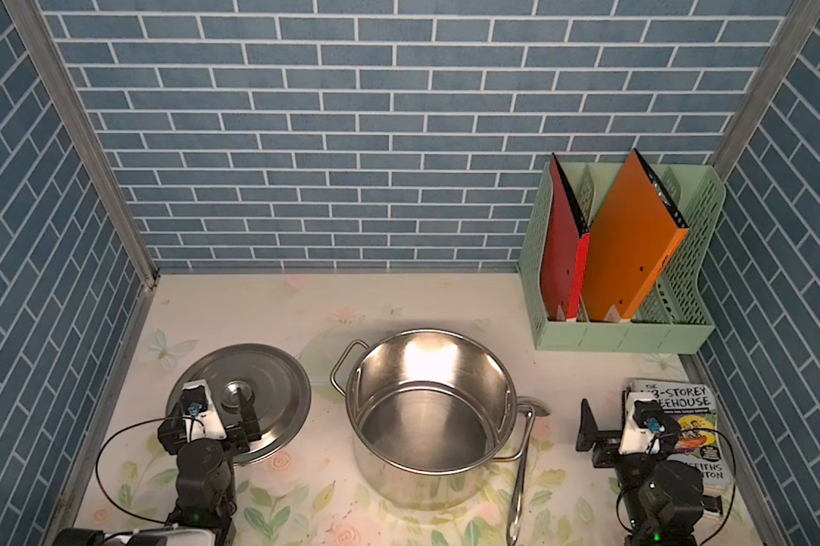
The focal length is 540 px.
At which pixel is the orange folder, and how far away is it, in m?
(630, 241), 1.019 m
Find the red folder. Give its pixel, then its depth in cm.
(564, 263), 103.5 cm
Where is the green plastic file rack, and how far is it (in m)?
(673, 315), 1.152 m
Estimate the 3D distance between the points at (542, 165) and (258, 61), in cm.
55.5
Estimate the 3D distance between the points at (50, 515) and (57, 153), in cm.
62.1
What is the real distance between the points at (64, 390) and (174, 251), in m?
0.402
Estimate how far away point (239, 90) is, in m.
0.934
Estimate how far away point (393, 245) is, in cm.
121.1
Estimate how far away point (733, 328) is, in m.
1.029
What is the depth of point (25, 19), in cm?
82.0
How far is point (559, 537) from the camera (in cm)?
86.2
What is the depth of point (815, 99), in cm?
83.7
